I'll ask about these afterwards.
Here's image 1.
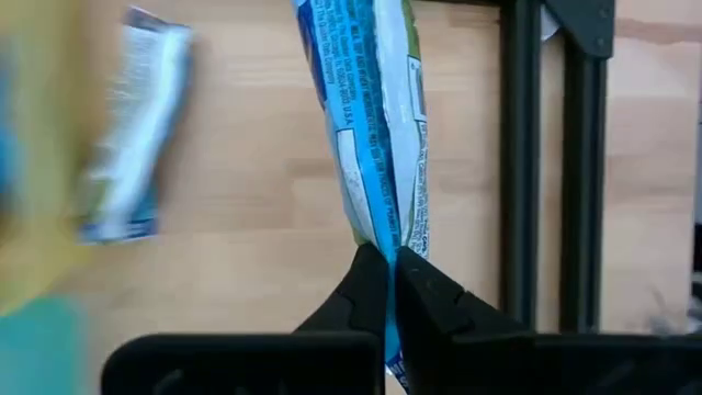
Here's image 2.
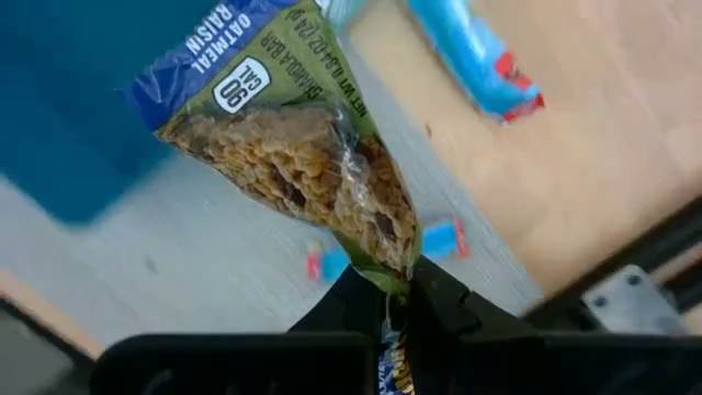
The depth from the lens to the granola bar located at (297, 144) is 7.5 centimetres.
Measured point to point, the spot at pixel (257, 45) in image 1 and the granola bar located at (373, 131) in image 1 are 16.4 centimetres apart.
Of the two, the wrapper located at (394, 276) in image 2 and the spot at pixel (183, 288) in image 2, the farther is the spot at pixel (183, 288) in image 2.
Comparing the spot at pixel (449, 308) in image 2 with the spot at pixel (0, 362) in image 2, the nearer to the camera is the spot at pixel (449, 308) in image 2.
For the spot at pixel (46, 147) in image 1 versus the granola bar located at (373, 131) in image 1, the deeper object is the spot at pixel (46, 147) in image 1.
